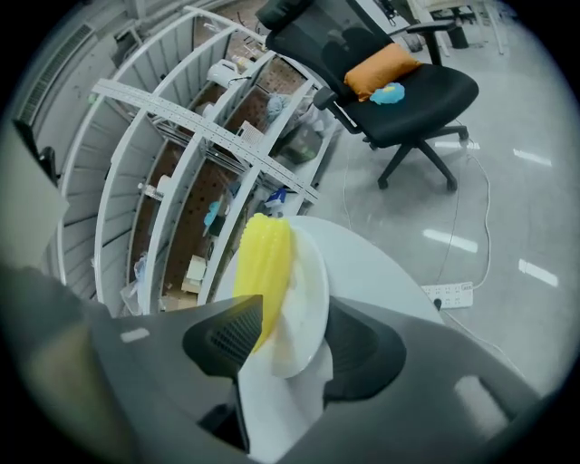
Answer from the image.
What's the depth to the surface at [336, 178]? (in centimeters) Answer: 105.7 centimeters
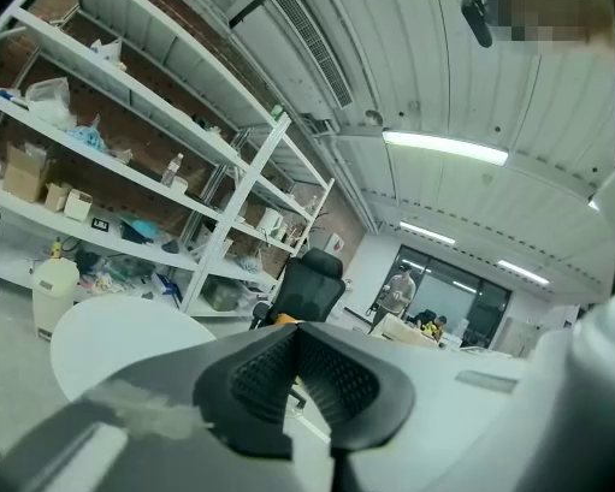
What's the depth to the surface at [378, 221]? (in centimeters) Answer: 511.5 centimeters
